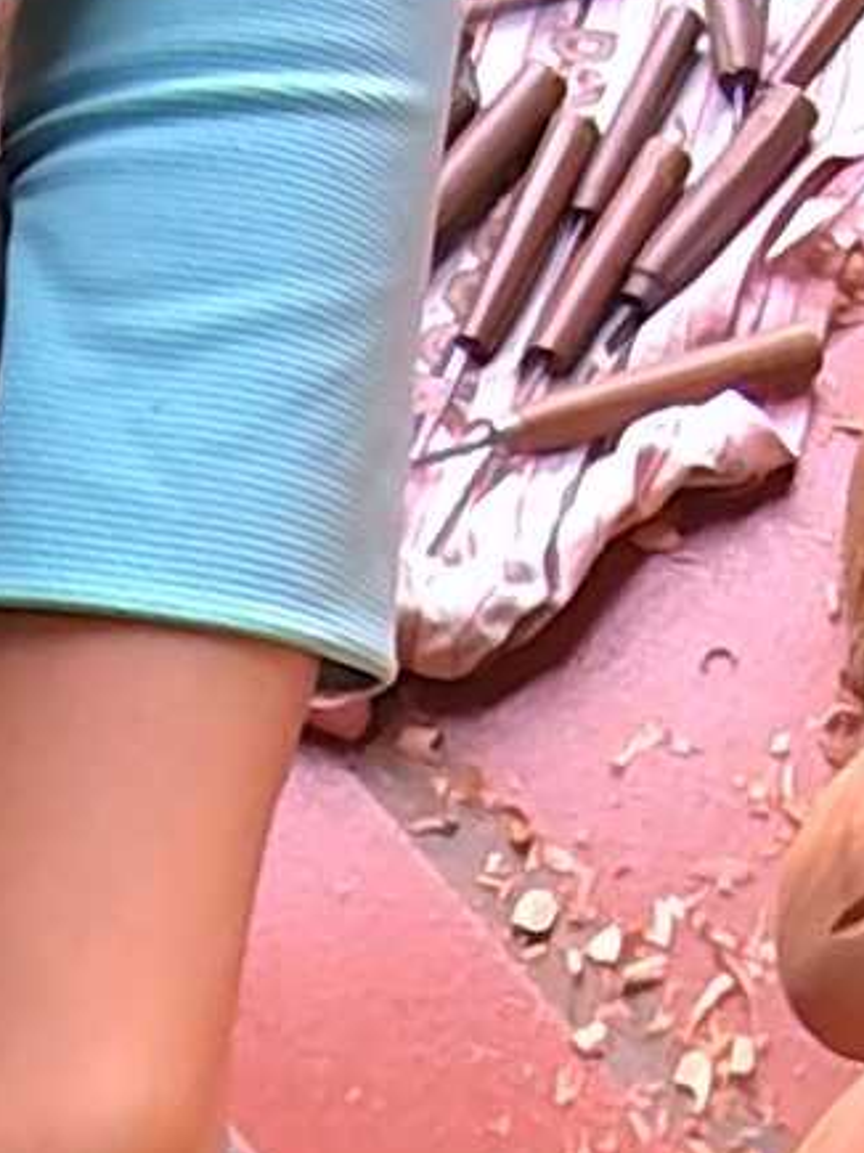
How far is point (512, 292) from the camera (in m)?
0.587
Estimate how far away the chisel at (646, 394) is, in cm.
55.5
